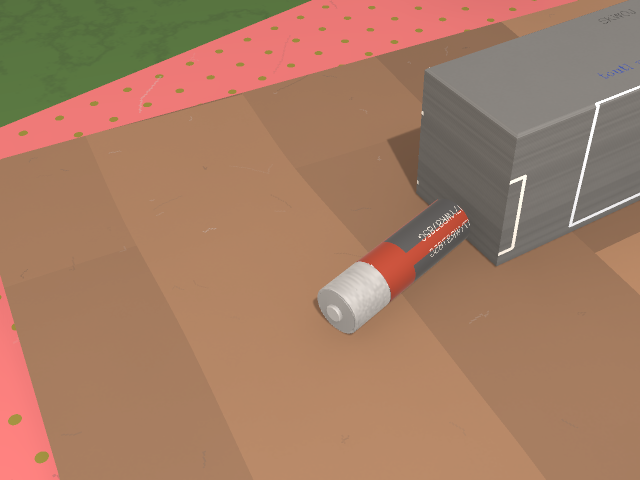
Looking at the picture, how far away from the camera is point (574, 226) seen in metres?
0.248

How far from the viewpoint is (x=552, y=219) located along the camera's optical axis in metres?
0.240

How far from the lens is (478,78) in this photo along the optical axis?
230 mm

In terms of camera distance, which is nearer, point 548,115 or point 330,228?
point 548,115

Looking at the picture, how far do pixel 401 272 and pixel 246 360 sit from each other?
4.7cm

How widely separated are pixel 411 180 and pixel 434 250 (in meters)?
0.046

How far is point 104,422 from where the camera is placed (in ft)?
0.665

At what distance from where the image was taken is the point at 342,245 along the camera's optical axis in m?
0.248

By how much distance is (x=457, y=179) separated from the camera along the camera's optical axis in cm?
24.1

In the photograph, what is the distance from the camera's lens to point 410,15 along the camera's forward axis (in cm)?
36.3

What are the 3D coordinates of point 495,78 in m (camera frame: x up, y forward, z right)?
(0.045, 0.229, 0.048)

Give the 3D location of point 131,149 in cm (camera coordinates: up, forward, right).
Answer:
(3.1, 28.8, -6.5)

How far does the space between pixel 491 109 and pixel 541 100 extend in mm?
14

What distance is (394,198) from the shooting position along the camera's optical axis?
10.41 inches

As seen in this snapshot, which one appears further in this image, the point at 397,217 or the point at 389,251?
the point at 397,217

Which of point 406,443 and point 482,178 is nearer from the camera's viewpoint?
point 406,443

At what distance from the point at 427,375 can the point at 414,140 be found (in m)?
0.103
